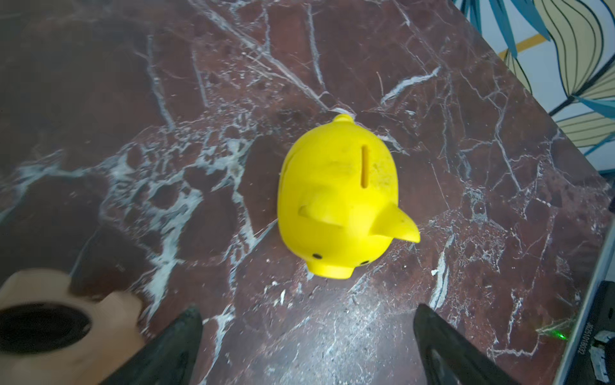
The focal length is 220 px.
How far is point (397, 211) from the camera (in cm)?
14.5
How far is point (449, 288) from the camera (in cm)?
25.7
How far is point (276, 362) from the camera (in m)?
0.200
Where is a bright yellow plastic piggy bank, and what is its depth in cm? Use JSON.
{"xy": [340, 215], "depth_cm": 13.3}
